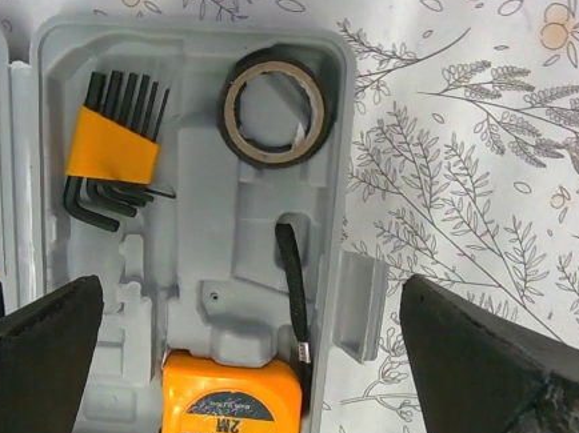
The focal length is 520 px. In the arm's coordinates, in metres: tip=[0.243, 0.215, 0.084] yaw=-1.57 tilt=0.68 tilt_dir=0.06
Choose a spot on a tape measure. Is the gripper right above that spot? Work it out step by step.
Tape measure: at (230, 428)
Spot straight below the gripper: (259, 236)
Offset right in the image ≈ -0.011 m
Offset up in the image ≈ -0.080 m
Image right, in the arm's axes = (cos(yaw), sin(yaw)) = (cos(-1.57), sin(-1.57)) = (0.001, -1.000)
Image up, in the arm's axes = (-sin(yaw), cos(yaw)) = (1.000, 0.001)
Move = offset right × image right + offset up × image up = -0.011 × (0.001, -1.000) + (-0.080) × (1.000, 0.001) = (-0.080, 0.011) m
Goal = tip + move = (0.243, 0.215) + (-0.080, 0.011) = (0.163, 0.226) m
Length of the move = √((-0.080)² + 0.011²) = 0.081 m
Lined up (within 0.02 m)? 0.081 ≥ 0.02, so no
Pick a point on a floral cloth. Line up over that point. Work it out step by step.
Floral cloth: at (511, 175)
Spot straight below the gripper: (259, 236)
Offset right in the image ≈ 0.107 m
Offset up in the image ≈ 0.024 m
Image right, in the arm's axes = (cos(yaw), sin(yaw)) = (cos(-1.57), sin(-1.57)) = (0.001, -1.000)
Image up, in the arm's axes = (-sin(yaw), cos(yaw)) = (1.000, 0.001)
Move = offset right × image right + offset up × image up = 0.107 × (0.001, -1.000) + 0.024 × (1.000, 0.001) = (0.024, -0.107) m
Goal = tip + move = (0.243, 0.215) + (0.024, -0.107) = (0.267, 0.108) m
Length of the move = √(0.024² + (-0.107)²) = 0.110 m
Lined up to begin with (within 0.02 m)? 0.110 ≥ 0.02, so no
